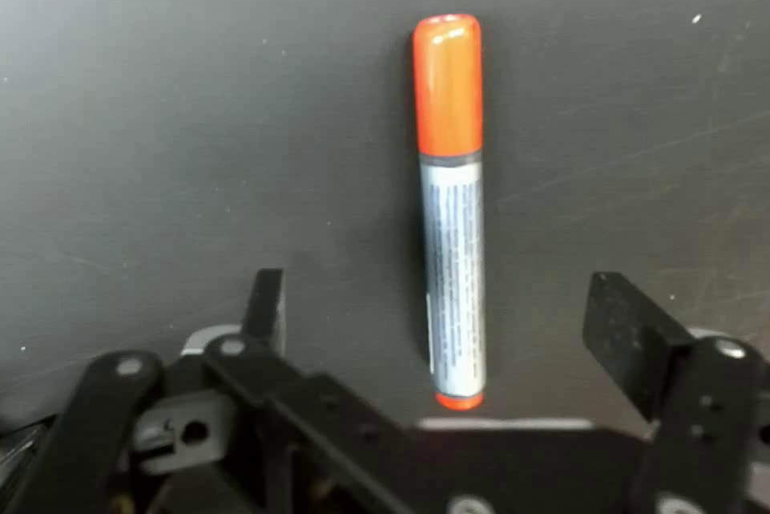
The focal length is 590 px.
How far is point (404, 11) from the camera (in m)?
0.166
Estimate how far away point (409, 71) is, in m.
0.173
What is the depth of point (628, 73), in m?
0.177
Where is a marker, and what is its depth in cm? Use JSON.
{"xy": [445, 38], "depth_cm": 15.6}
